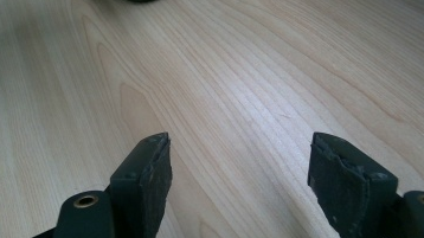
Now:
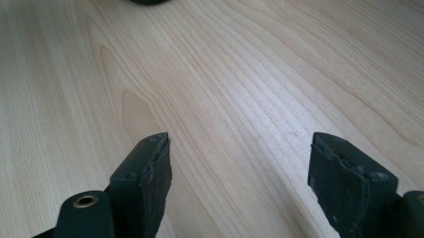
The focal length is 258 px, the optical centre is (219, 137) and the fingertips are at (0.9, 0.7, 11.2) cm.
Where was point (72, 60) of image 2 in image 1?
[70, 57]
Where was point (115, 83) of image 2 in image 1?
[112, 77]
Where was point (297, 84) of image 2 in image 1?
[287, 70]
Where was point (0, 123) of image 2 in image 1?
[0, 120]
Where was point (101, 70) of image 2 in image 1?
[98, 65]
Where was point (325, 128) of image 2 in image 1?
[314, 109]
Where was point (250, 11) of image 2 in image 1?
[240, 4]
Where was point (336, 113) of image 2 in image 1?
[325, 94]
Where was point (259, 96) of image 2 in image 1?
[252, 83]
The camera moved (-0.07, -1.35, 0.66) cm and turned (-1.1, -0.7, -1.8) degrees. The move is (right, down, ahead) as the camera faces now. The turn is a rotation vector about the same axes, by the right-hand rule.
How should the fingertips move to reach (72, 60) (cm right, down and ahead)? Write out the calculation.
Match in image 1: (70, 57)
Lens distortion: small, but there's too little parallax to triangulate reliably
Estimated depth ≈ 22.8 cm
Right of the camera = (x − centre x) × depth / focal length = (72 − 219) × 22.8 / 258 = -13.0 cm
Down from the camera = (y − centre y) × depth / focal length = (60 − 137) × 22.8 / 258 = -6.8 cm
Offset = (right, down, depth) − fingertips = (-13.0, -6.8, 22.8) − (0.9, 0.7, 11.2) = (-13.9, -7.5, 11.6) cm
Is that point where the fingertips would close? no
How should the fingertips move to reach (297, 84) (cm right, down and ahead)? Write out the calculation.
Match in image 1: (287, 70)
Lens distortion: small
Without the rotation = (287, 70) rotated by (1.1, 0.7, 1.8) degrees = (293, 67)
Shift in y = 67 − 84 = -17 px
Pixels from centre = 67 − 137 = -70 px
Depth = (focal length × move down − pixels from centre × move ahead) / shift = (258 × (-1.35) − (-70) × 0.66) / (-17) = (-348.3 − (-46.2)) / (-17) = -302.1 / (-17) = 17.8 cm
Right of the camera = (x − centre x) × depth / focal length = (297 − 219) × 17.8 / 258 = 5.4 cm
Down from the camera = (y − centre y) × depth / focal length = (84 − 137) × 17.8 / 258 = -3.7 cm
Offset = (right, down, depth) − fingertips = (5.4, -3.7, 17.8) − (0.9, 0.7, 11.2) = (4.5, -4.4, 6.6) cm
Is that point where the fingertips would close? no
